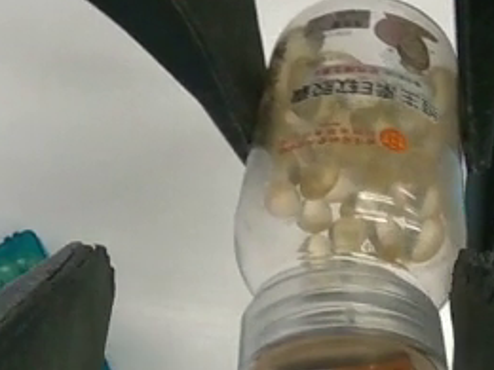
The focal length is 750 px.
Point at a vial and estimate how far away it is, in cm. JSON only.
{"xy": [352, 198], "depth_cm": 14.8}
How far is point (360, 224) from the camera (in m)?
0.146
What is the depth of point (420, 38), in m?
0.176
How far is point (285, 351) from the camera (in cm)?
13.3
